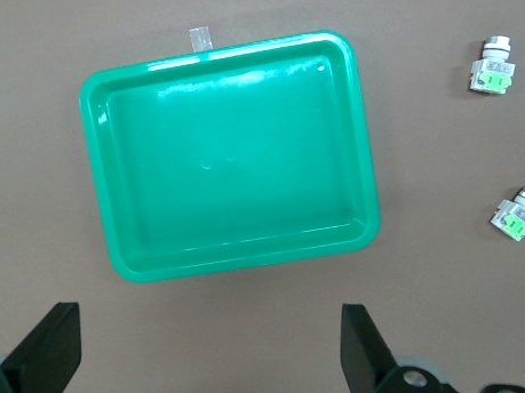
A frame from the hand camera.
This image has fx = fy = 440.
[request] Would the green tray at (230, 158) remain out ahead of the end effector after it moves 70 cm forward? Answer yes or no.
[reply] no
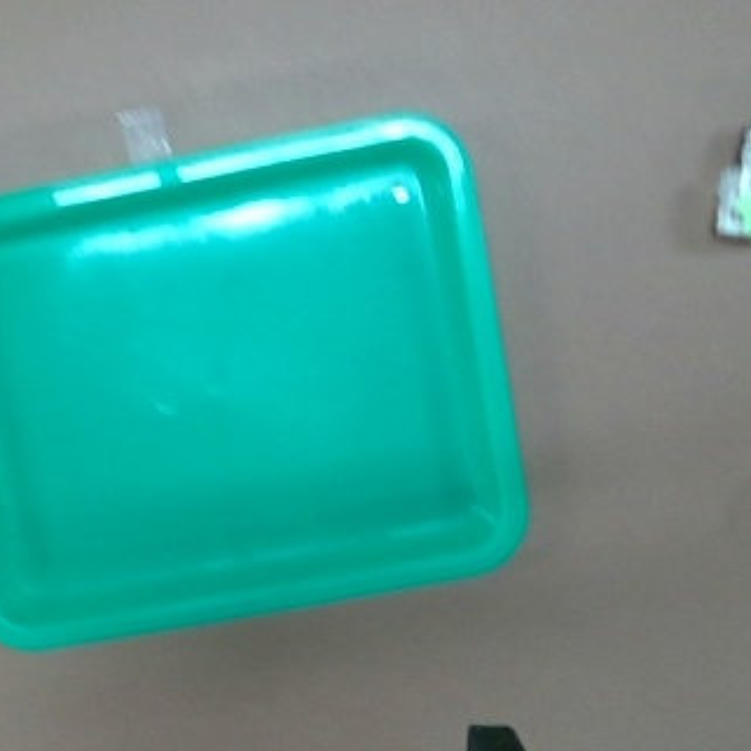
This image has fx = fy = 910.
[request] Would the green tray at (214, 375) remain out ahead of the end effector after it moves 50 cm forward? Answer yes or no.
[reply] no
